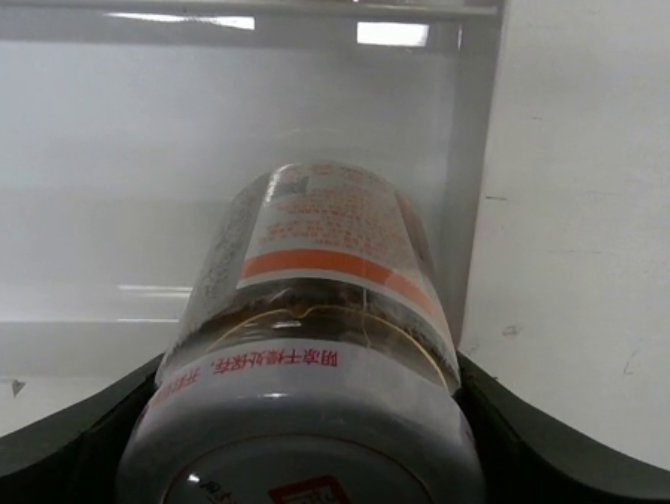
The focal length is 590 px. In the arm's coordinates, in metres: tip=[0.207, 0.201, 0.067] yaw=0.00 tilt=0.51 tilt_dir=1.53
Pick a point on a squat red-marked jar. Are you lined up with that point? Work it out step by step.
Squat red-marked jar: at (302, 479)
Going straight down, the gripper lands at: (316, 363)
Offset right in the picture ~ 0.000 m
Offset up in the picture ~ 0.016 m, ignoring height (the point only appears below the landing spot because of the viewpoint)
Picture right, in the arm's axes = (cos(yaw), sin(yaw)) = (cos(0.00), sin(0.00)) = (1.000, 0.000)
Picture up, in the arm's axes = (-sin(yaw), cos(yaw)) = (0.000, 1.000)
Move = offset right * picture right + offset up * picture up = 0.000 * (1.000, 0.000) + 0.016 * (0.000, 1.000) = (0.000, 0.016) m
Goal = tip + move = (0.207, 0.201) + (0.000, 0.016) = (0.207, 0.217) m
Length of the move = sqrt(0.000**2 + 0.016**2) = 0.016 m
Lined up (within 0.02 m)? 0.016 < 0.02, so yes
